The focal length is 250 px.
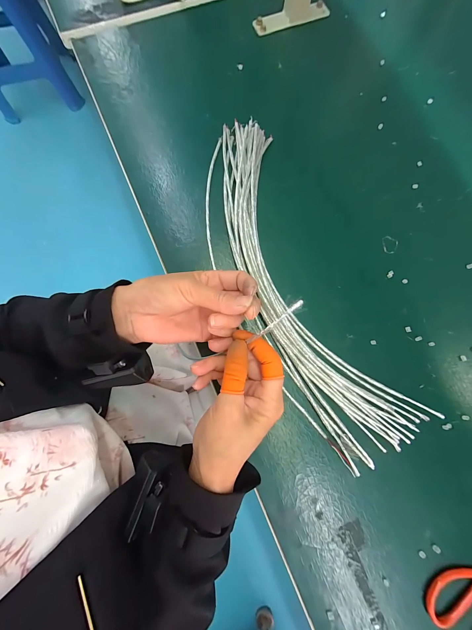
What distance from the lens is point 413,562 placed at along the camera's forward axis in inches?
10.83

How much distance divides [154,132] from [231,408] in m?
0.403

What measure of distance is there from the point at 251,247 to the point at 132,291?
0.161 metres

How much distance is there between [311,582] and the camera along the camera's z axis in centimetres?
26.5

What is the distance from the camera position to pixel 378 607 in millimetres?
265

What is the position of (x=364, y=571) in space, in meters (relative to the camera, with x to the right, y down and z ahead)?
(0.139, 0.277, 0.272)

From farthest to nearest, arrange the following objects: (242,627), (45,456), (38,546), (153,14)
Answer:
1. (242,627)
2. (153,14)
3. (45,456)
4. (38,546)

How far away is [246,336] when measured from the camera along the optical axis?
22.4cm

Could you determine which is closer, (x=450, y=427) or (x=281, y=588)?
(x=450, y=427)

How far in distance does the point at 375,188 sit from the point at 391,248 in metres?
0.091

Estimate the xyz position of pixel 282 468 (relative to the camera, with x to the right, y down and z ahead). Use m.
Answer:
(0.053, 0.175, 0.287)

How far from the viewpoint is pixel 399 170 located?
0.364 m

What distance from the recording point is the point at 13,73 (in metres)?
1.217

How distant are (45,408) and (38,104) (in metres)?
1.858

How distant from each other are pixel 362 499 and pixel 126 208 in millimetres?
2113

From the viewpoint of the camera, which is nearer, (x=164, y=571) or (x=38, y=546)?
(x=38, y=546)

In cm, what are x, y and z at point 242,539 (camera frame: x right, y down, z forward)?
(2.2, 76.7, 86.1)

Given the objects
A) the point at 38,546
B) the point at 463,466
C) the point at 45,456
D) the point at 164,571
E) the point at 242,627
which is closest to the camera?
the point at 38,546

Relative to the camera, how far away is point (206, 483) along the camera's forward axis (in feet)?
0.677

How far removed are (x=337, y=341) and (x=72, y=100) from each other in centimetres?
192.8

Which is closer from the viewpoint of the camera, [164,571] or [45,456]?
[45,456]

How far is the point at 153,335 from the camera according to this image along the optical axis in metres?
0.231

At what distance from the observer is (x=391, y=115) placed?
380mm
